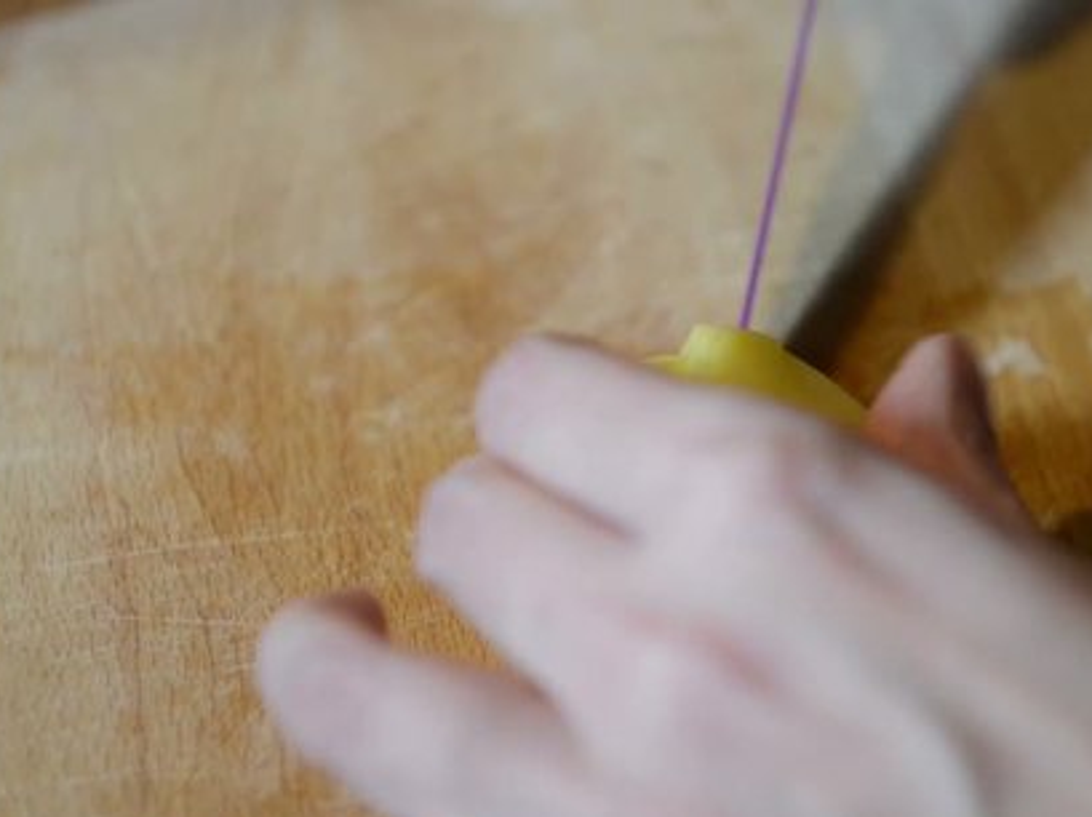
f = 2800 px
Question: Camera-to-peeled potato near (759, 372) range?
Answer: ~550 millimeters

